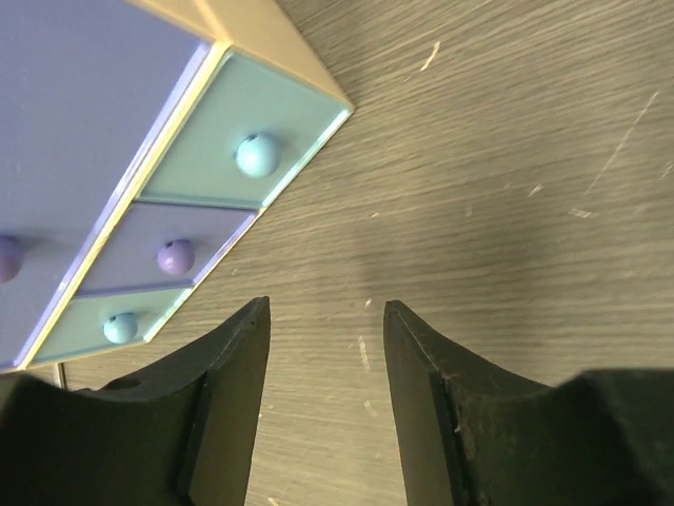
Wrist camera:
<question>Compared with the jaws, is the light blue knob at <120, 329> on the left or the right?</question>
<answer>I'd say left.</answer>
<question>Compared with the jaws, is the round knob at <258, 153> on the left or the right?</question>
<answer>I'd say left.</answer>
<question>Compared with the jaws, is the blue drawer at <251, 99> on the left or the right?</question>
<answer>I'd say left.</answer>
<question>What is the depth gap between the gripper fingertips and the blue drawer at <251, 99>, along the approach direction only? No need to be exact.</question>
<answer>About 0.07 metres.</answer>
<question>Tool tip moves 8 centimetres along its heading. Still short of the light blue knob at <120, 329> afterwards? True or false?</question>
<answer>false</answer>
